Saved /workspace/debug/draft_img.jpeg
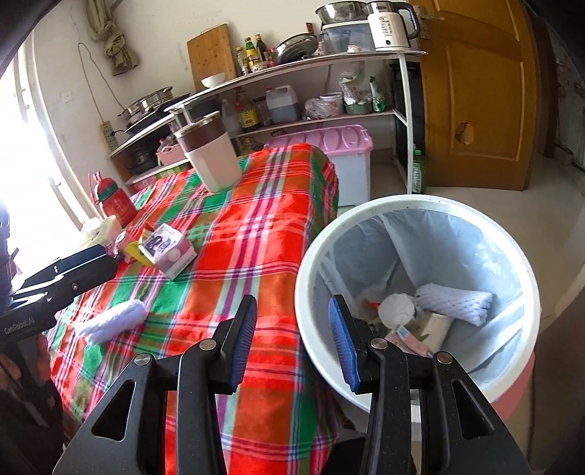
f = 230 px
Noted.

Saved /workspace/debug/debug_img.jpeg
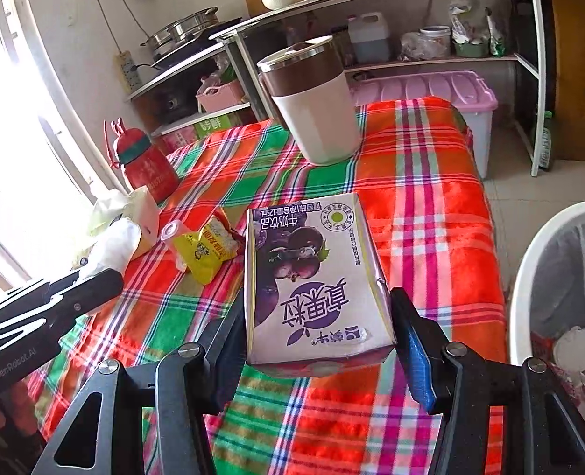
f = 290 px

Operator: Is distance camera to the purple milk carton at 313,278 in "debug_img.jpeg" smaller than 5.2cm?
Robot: nope
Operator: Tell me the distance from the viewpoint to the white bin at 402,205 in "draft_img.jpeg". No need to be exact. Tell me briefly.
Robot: I'd estimate 24cm.
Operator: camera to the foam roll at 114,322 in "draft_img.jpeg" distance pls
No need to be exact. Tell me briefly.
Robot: 18cm, roughly.
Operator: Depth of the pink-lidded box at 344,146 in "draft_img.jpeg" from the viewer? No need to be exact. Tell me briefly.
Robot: Maybe 86cm.
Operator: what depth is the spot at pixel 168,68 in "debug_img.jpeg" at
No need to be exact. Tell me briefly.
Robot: Roughly 101cm from the viewpoint.
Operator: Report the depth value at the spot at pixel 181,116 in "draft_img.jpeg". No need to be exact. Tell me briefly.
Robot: I'd say 87cm.
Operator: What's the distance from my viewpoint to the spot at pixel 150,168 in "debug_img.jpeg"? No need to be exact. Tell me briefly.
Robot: Estimated at 40cm.
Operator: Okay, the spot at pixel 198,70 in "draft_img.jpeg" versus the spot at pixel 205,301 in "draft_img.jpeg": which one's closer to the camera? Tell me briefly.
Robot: I'd say the spot at pixel 205,301 in "draft_img.jpeg".
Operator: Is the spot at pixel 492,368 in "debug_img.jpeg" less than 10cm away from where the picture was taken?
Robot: yep
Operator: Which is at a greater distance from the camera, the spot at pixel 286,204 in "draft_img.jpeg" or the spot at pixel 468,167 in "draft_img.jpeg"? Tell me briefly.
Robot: The spot at pixel 468,167 in "draft_img.jpeg" is further away.
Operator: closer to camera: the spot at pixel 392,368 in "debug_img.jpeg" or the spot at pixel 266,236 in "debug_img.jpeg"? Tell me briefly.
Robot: The spot at pixel 266,236 in "debug_img.jpeg" is nearer the lens.
